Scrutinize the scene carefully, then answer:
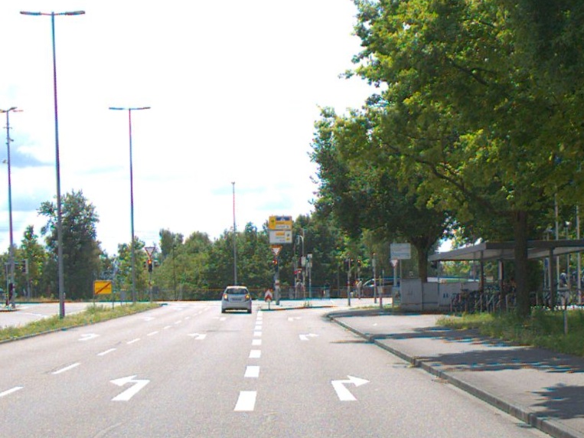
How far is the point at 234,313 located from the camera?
236 feet

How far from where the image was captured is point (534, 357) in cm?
2400

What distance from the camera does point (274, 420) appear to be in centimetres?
1498

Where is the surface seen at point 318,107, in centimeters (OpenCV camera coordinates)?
(87, -347, 4069)

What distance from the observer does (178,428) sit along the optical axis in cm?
1409

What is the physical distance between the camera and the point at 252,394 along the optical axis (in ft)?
60.6

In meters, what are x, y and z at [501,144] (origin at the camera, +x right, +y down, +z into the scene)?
(5.01, -1.70, 29.39)

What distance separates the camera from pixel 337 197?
64306 mm

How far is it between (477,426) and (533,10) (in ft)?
21.0

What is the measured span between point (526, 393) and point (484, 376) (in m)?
3.31

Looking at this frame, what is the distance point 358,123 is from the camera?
39.4 metres

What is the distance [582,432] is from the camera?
40.5 feet

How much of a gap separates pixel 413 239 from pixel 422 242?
2.55ft

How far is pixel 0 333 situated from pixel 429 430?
26.8 metres

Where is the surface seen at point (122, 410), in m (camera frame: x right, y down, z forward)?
(-2.24, 2.41, 16.35)

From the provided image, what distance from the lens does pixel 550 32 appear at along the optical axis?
17.6 metres

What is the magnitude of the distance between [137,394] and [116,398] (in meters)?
0.69

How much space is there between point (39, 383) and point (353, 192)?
41.2 m
